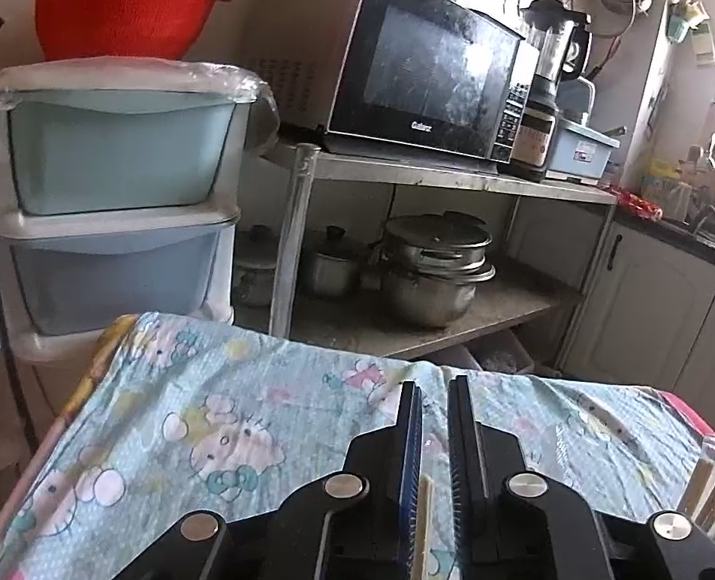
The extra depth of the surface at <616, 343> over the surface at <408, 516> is 1.32 metres.
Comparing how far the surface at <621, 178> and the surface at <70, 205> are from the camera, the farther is the surface at <621, 178>.
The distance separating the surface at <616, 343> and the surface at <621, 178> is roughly 0.66 metres.
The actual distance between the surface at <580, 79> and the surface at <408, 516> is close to 1.53 metres.
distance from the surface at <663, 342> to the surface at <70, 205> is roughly 1.56 metres
